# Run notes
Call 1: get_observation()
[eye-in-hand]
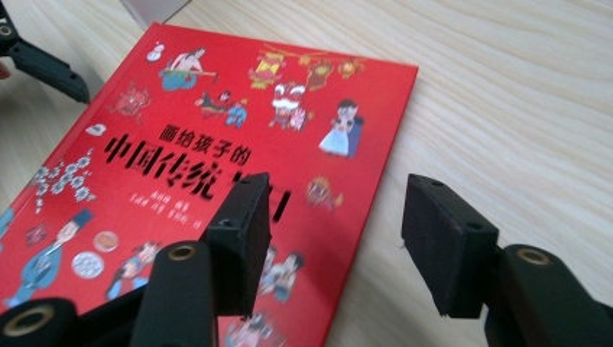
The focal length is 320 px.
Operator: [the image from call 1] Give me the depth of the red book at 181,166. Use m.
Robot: 0.152 meters
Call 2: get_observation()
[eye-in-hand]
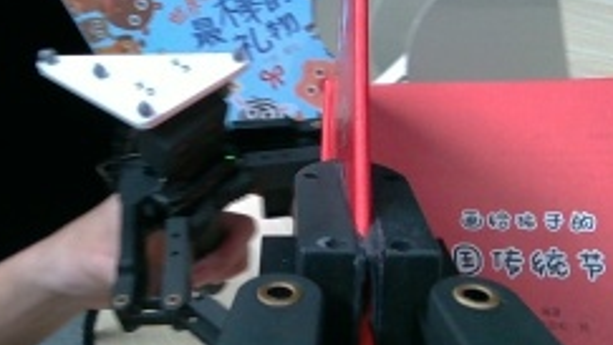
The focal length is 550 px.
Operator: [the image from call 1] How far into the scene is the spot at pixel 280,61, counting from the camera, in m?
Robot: 0.172 meters
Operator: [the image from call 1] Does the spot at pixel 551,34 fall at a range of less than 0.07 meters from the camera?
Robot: no
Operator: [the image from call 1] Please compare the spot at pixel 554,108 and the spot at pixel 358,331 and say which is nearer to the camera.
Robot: the spot at pixel 358,331
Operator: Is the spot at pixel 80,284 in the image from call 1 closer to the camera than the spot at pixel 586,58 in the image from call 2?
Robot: yes
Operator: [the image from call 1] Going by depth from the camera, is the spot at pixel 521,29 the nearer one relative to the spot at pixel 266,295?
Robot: no
